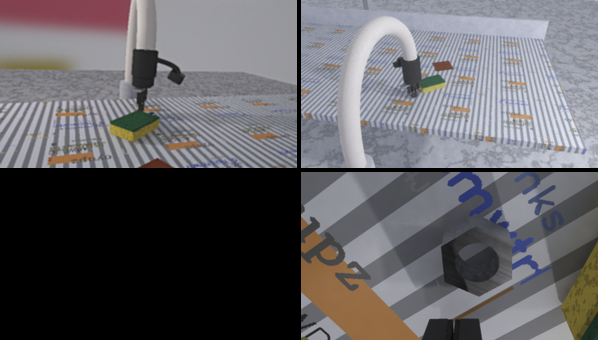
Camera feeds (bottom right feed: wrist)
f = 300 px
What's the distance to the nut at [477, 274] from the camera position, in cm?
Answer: Its depth is about 11.9 centimeters.
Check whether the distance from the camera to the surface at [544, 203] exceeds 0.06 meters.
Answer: Yes.
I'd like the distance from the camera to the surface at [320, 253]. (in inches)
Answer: Roughly 5.0 inches.
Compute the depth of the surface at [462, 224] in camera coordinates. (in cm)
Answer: About 11.4 centimeters.
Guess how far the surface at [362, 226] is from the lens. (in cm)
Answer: Maybe 12.1 centimeters.
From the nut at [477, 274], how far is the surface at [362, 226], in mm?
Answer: My estimate is 49 millimeters.
